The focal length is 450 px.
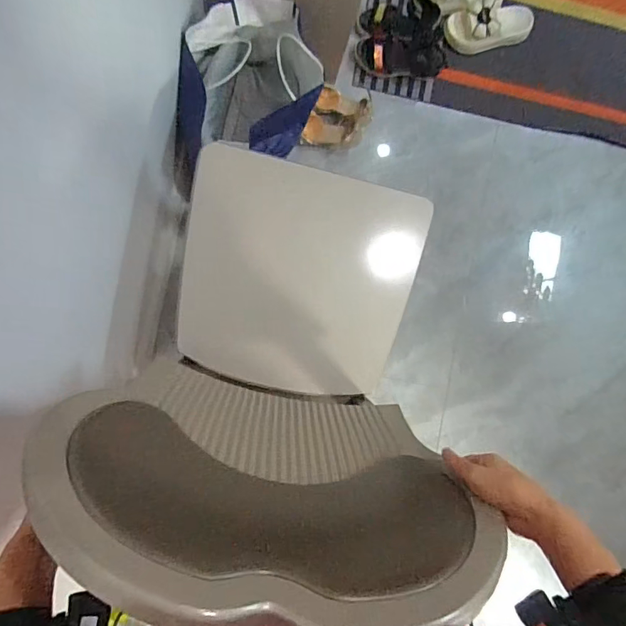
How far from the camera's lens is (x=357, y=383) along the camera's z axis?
769mm

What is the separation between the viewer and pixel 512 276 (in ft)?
3.940

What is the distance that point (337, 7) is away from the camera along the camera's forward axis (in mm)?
1132

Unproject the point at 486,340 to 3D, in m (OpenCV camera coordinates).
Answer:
(0.456, 0.073, 1.185)

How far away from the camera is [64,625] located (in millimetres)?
372

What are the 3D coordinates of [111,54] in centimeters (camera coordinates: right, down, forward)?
(-29.4, -37.6, 65.6)

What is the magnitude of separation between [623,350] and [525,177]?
1.730 feet

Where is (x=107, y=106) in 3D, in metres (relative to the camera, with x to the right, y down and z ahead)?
(-0.306, -0.308, 0.671)

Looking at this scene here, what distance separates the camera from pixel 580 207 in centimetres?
120.0

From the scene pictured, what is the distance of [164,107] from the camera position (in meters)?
0.853

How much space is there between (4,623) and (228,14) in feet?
3.266

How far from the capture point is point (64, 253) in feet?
2.030

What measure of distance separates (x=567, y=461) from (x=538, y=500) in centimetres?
91.6

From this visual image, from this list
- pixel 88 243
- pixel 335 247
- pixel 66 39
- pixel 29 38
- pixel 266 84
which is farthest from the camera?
pixel 266 84

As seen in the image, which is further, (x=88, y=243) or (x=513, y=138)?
(x=513, y=138)

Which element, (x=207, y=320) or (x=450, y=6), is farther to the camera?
(x=450, y=6)

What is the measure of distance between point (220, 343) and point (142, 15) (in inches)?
21.01

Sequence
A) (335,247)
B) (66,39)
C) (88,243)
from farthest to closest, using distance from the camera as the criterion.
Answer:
(335,247), (88,243), (66,39)

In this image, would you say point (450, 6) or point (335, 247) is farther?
point (450, 6)

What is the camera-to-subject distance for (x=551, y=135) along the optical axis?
46.06 inches

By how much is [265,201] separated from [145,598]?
59.1cm

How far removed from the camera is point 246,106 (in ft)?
3.677

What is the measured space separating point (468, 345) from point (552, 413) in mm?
280
